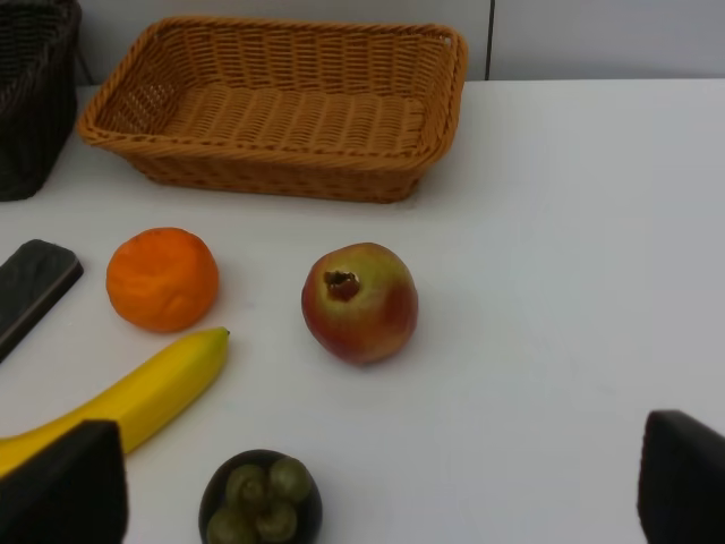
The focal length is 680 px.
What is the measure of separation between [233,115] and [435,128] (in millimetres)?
220

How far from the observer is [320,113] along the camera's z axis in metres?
0.644

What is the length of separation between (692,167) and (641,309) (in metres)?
0.163

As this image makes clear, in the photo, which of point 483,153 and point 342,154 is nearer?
point 342,154

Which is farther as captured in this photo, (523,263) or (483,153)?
(483,153)

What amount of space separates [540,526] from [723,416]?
13.3cm

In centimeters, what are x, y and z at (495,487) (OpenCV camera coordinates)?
(7.7, 12.0, 39.1)

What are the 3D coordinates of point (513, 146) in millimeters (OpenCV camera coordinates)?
(133, -112, 592)

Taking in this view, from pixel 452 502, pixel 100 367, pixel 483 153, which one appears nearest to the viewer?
pixel 452 502

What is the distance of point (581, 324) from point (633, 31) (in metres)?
0.328

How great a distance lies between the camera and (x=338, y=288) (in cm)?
39.6

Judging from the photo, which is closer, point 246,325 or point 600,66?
point 246,325

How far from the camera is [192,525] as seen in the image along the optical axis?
390mm

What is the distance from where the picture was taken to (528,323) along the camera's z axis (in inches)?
18.32

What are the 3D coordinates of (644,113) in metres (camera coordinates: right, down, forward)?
(0.251, -0.144, 0.609)

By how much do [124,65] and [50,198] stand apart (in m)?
0.133

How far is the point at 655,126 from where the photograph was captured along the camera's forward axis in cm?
59.5

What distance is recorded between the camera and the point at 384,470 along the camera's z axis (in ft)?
1.321

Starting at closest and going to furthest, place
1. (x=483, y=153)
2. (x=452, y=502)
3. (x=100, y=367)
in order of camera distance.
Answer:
(x=452, y=502) → (x=100, y=367) → (x=483, y=153)

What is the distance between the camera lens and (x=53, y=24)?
2.163ft

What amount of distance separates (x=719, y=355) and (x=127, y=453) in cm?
37.5

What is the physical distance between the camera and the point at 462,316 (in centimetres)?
47.3

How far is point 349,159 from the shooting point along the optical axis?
489 mm
